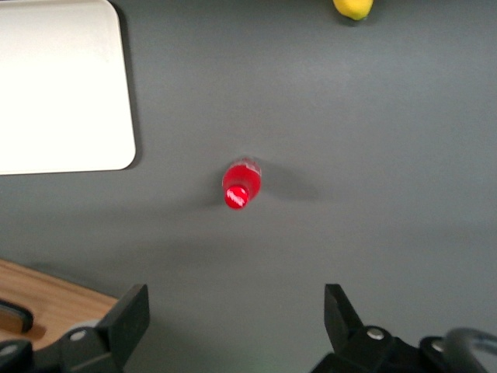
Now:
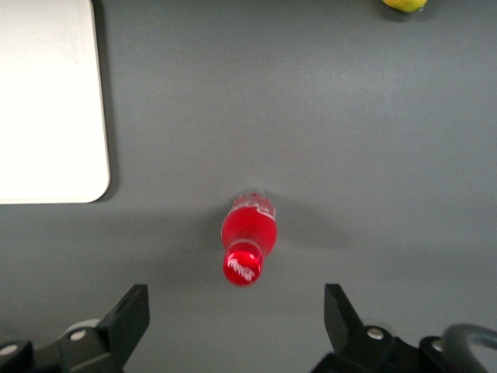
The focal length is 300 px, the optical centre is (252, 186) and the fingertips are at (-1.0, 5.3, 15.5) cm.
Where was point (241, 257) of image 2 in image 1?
[236, 191]
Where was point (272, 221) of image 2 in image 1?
[257, 174]
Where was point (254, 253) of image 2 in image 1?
[244, 190]
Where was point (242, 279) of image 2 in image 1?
[237, 204]
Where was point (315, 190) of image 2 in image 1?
[291, 156]
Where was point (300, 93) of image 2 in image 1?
[278, 82]
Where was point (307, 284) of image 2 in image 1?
[287, 228]
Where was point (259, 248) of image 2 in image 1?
[248, 187]
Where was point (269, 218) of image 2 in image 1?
[255, 172]
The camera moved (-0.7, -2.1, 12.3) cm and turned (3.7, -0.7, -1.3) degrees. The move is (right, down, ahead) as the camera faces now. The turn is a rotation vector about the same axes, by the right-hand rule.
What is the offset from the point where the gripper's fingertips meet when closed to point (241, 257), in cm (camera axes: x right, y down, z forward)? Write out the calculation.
In image 1: (236, 191)
Lens distortion: small
Corrected for the turn = (236, 191) rotated by (-3.7, 0.7, 1.3) degrees = (239, 210)
Parallax in y = 210 - 257 = -47 px
Pixels from centre = 210 - 186 = 24 px
Depth = (focal length · move down - pixels from centre · move ahead) / parallax = (300 · (-2.1) - 24 · 12.3) / (-47) = (-630 - 295.2) / (-47) = -925.2 / (-47) = 19.7 cm
Right of the camera = (x - centre x) · depth / focal length = (241 - 252) · 19.7 / 300 = -0.7 cm
Down from the camera = (y - centre y) · depth / focal length = (257 - 186) · 19.7 / 300 = 4.7 cm
From the fingertips = (right, down, depth) - fingertips = (-0.7, 4.7, 19.7) - (-1.0, 5.3, 15.5) = (0.3, -0.6, 4.2) cm
Between the fingers? no
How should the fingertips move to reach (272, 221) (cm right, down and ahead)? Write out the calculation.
In image 1: (257, 174)
Lens distortion: small
Corrected for the turn = (257, 174) rotated by (-3.7, 0.7, 1.3) degrees = (261, 194)
Parallax in y = 194 - 221 = -27 px
Pixels from centre = 194 - 186 = 8 px
Depth = (focal length · move down - pixels from centre · move ahead) / parallax = (300 · (-2.1) - 8 · 12.3) / (-27) = (-630 - 98.4) / (-27) = -728.4 / (-27) = 27.0 cm
Right of the camera = (x - centre x) · depth / focal length = (272 - 252) · 27.0 / 300 = 1.8 cm
Down from the camera = (y - centre y) · depth / focal length = (221 - 186) · 27.0 / 300 = 3.1 cm
From the fingertips = (right, down, depth) - fingertips = (1.8, 3.1, 27.0) - (-1.0, 5.3, 15.5) = (2.8, -2.2, 11.5) cm
Between the fingers? no
